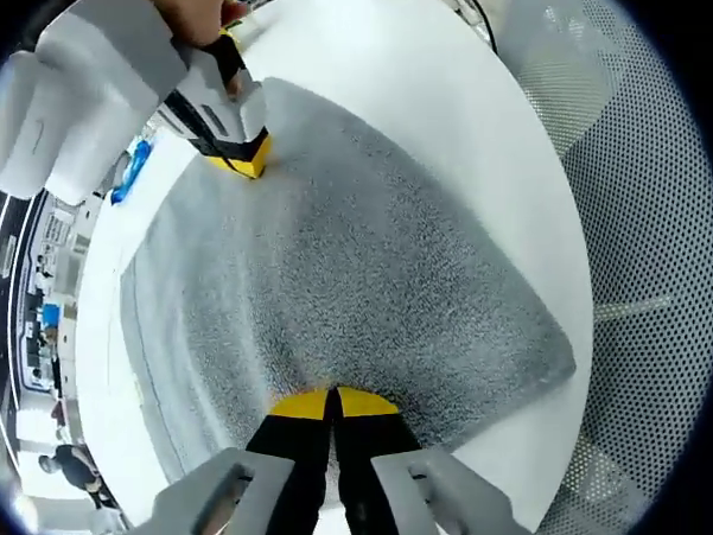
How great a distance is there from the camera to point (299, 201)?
0.149m

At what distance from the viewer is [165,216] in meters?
0.225

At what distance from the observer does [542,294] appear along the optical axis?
0.097 m

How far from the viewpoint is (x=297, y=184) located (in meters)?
0.154

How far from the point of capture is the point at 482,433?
8.6 centimetres

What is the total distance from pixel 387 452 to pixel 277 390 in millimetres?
79

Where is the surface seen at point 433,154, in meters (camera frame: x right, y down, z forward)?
(0.047, -0.068, 0.136)

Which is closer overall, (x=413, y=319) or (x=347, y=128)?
(x=413, y=319)

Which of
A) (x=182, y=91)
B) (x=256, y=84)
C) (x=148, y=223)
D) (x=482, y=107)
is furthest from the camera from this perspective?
(x=148, y=223)

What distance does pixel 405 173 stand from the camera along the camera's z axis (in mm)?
133

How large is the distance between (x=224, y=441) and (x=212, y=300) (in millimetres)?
99

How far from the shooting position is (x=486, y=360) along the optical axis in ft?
0.308

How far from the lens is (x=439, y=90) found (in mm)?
150

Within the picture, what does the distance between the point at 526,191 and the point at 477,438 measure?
0.129 metres

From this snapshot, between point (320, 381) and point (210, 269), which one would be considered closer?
point (320, 381)

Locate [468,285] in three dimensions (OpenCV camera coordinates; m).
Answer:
(0.051, 0.008, 0.107)

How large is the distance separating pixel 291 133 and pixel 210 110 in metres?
0.102

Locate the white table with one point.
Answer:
[399,59]

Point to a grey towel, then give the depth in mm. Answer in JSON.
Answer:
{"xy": [363, 272], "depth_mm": 123}
